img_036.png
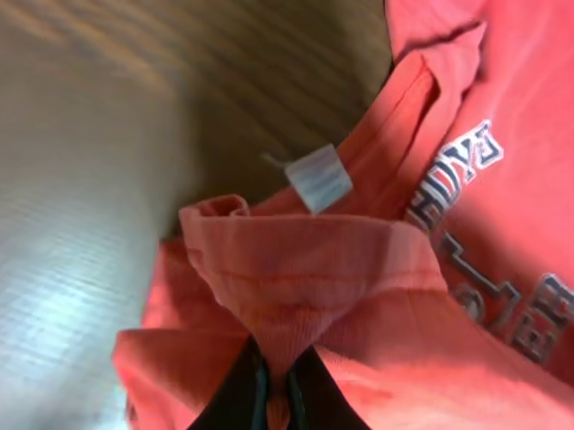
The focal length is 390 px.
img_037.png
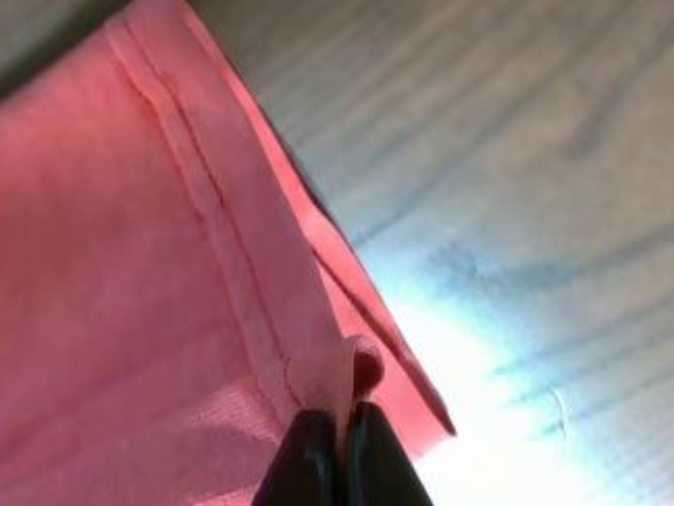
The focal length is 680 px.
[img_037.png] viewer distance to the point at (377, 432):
0.085 m.
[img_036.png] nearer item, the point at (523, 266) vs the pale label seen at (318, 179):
The pale label seen at (318, 179).
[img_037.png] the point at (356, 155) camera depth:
0.194 m.
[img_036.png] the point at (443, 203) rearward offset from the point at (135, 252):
0.050 m.
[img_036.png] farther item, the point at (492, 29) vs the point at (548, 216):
The point at (548, 216).
